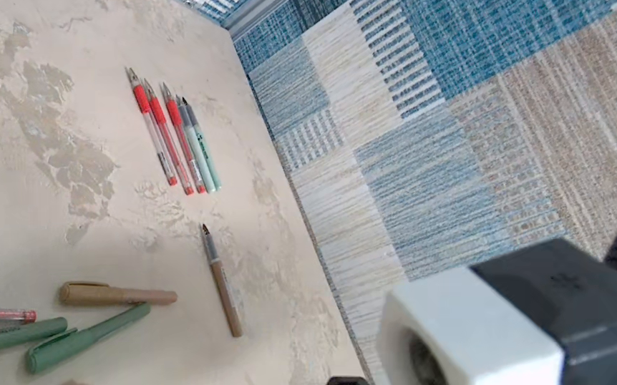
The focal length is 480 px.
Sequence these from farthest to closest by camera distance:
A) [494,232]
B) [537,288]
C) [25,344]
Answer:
1. [494,232]
2. [25,344]
3. [537,288]

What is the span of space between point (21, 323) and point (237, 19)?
2.491 ft

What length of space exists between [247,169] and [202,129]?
0.333 feet

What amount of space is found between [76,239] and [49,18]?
8.89 inches

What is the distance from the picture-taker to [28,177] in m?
0.335

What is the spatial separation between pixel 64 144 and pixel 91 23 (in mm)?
184

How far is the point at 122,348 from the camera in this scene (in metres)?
0.354

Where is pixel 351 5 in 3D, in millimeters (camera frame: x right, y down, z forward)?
(54, -283, 899)

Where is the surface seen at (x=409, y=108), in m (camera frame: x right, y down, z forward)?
(0.139, -0.118, 0.869)

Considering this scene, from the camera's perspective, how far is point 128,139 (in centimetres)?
48.3

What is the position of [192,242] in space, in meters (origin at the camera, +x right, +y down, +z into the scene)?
(-0.125, 0.049, 0.514)

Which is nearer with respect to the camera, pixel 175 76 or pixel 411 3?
pixel 175 76

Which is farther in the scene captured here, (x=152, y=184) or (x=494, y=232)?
(x=494, y=232)

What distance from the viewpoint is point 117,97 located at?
49.5 cm

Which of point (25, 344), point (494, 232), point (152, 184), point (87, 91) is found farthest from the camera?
point (494, 232)

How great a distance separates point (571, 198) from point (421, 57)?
273 millimetres

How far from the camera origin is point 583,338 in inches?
4.62

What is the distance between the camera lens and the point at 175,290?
45.2 centimetres

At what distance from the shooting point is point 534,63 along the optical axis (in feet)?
2.691

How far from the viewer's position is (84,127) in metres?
0.424

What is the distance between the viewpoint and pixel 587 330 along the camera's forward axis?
0.119 m

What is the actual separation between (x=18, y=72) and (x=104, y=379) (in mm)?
254

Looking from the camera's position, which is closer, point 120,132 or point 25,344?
point 25,344
